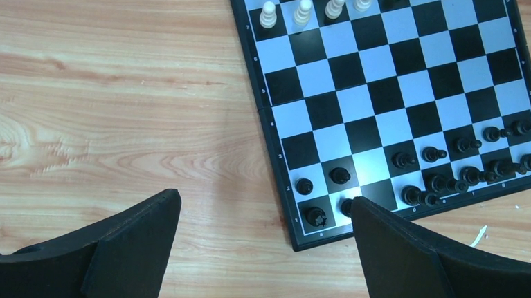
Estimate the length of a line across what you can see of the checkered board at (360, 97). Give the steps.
Physical size ≈ 27.8 cm
Endpoints: (262, 122), (529, 56)
Size in pixels = √((529 − 262)² + (122 − 56)²) = 275 px
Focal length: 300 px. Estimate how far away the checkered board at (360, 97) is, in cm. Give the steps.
Distance from the camera = focal length × physical size ÷ size in pixels = 300 × 27.8 ÷ 275 = 30.3 cm
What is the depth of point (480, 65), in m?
0.295
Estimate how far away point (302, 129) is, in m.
0.287
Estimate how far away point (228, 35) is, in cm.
30.1
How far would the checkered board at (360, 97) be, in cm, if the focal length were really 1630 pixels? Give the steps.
Distance from the camera = focal length × physical size ÷ size in pixels = 1630 × 27.8 ÷ 275 = 164.8 cm
